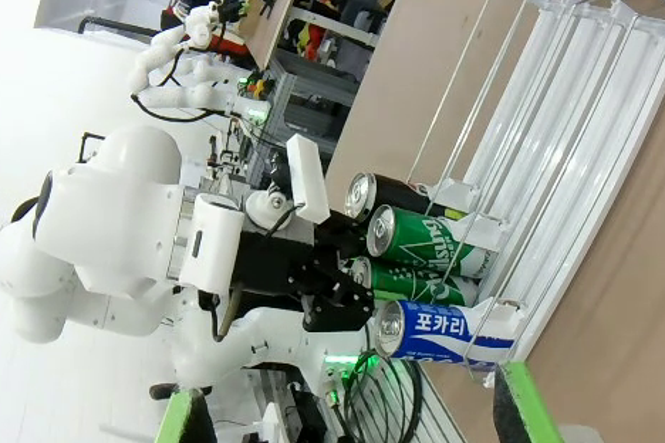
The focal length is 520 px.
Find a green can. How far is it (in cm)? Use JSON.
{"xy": [408, 239], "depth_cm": 48.5}
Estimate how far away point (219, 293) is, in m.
0.376
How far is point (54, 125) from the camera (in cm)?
339.2
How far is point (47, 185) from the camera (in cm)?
36.9
